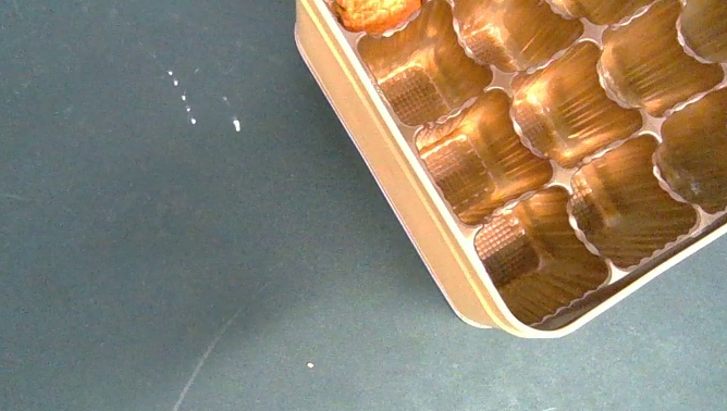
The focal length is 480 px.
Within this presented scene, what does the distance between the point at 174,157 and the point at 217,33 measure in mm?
65

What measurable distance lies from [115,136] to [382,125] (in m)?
0.13

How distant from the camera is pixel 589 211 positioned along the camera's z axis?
0.22m

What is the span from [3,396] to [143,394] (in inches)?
2.31

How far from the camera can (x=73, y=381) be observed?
0.639 feet

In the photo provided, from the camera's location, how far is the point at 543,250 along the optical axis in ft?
0.71

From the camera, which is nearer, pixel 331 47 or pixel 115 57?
pixel 331 47

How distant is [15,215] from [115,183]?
46 mm

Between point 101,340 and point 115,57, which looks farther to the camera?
point 115,57

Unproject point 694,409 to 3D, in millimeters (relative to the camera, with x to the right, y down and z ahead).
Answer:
(157, 97, 227)

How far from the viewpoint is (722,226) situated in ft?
0.60

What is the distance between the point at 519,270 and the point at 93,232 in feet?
0.64

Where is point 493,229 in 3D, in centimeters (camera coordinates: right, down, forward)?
(6.0, 1.1, 22.1)

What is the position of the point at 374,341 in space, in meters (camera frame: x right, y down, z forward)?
(0.005, 0.062, 0.214)

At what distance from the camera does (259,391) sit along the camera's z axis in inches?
8.03

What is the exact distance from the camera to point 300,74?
23.1cm

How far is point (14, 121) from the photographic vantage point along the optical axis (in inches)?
8.30

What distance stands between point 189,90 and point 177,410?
14.6cm

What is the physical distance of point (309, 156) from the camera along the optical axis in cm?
22.5

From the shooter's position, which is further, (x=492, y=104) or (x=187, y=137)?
(x=187, y=137)

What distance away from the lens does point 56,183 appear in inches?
8.20
